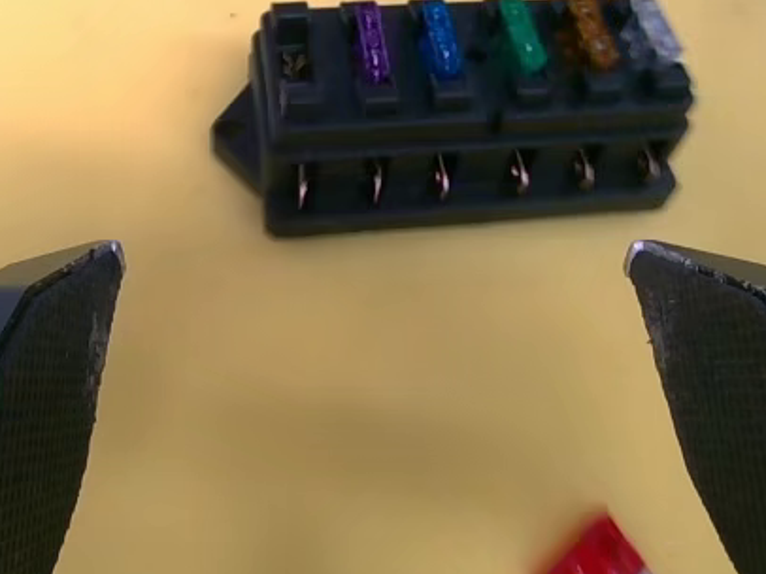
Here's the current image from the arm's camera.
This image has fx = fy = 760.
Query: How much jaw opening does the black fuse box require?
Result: 0.049m
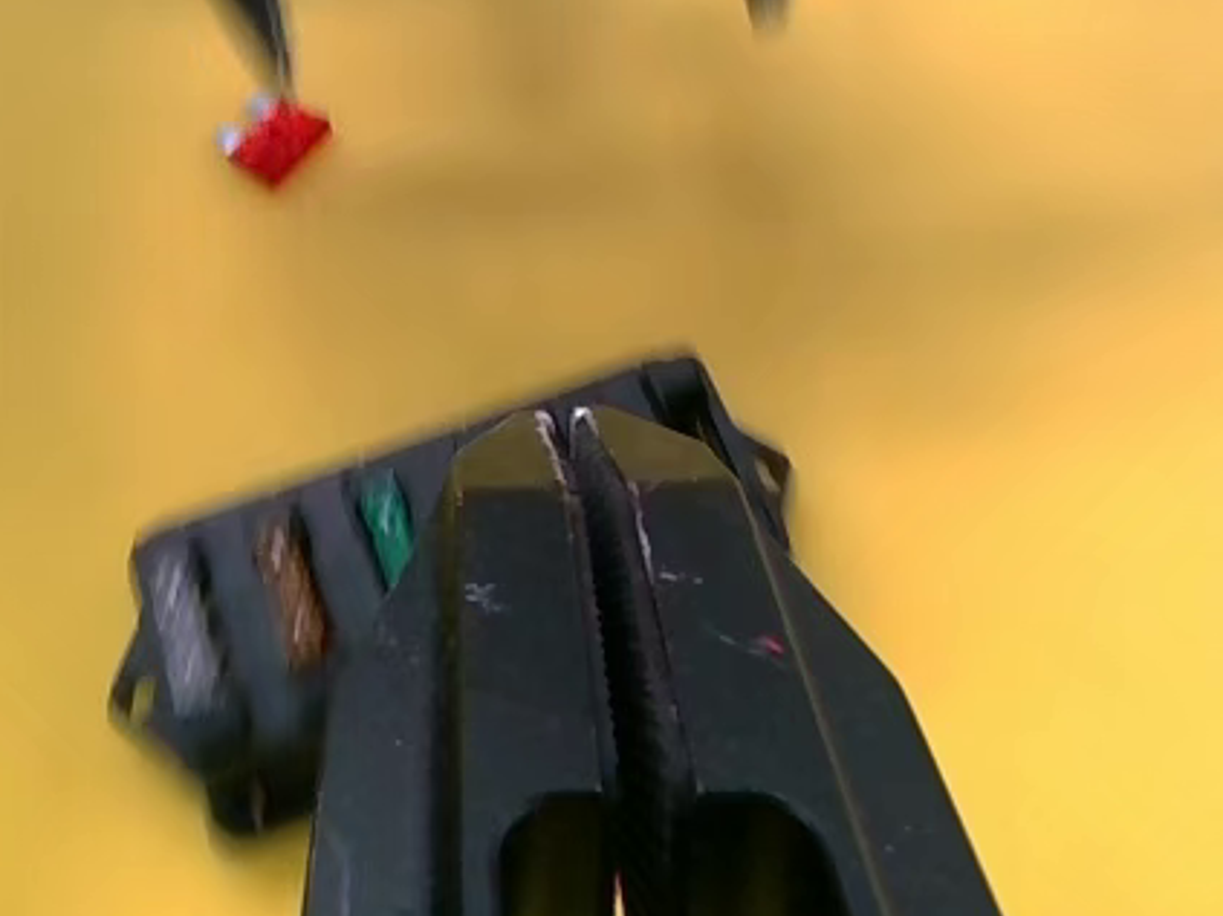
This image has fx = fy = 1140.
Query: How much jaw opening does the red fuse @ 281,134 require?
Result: 0.017m
